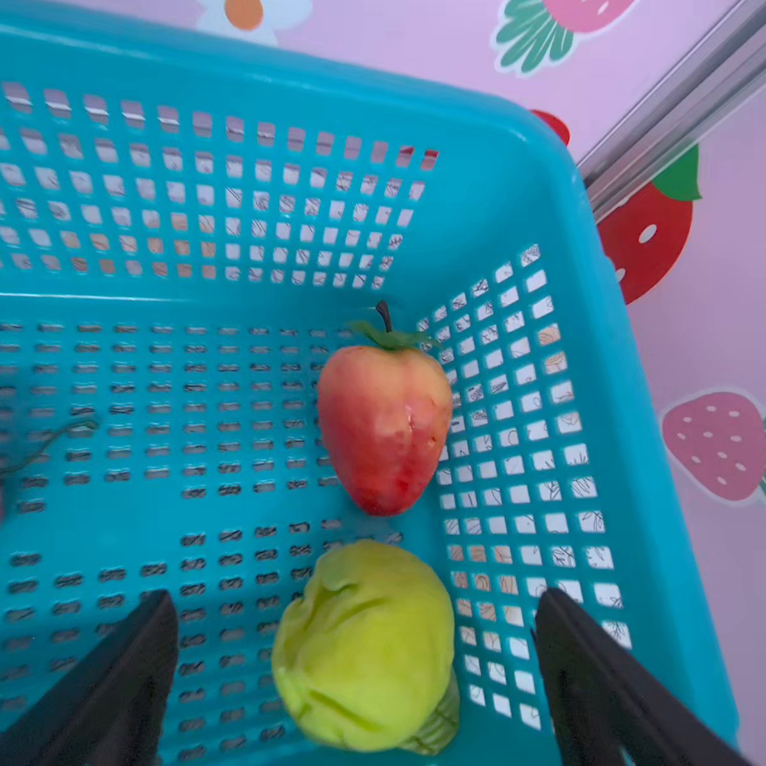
1. Ranking the objects by how close they appear to the image's bottom edge, closest first, does the lumpy green fruit @ <364, 649> rank above the strawberry @ <382, 430>?
1) yes 2) no
1) yes
2. If you crop this photo a little at a time from the bottom edge, which of the lumpy green fruit @ <364, 649> or the strawberry @ <382, 430> gets cut off first?
1) the strawberry 2) the lumpy green fruit
2) the lumpy green fruit
